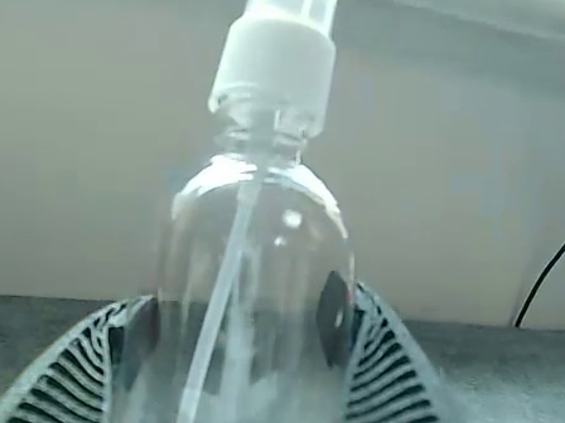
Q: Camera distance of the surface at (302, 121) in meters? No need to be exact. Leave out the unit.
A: 0.13
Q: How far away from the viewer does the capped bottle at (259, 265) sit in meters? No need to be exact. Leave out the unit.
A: 0.12
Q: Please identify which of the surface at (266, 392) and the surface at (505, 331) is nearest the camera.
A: surface at (266, 392)
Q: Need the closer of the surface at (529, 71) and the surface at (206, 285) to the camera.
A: surface at (206, 285)
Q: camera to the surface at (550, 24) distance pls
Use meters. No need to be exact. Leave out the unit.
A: 0.42
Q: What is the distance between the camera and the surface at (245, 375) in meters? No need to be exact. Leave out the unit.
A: 0.12
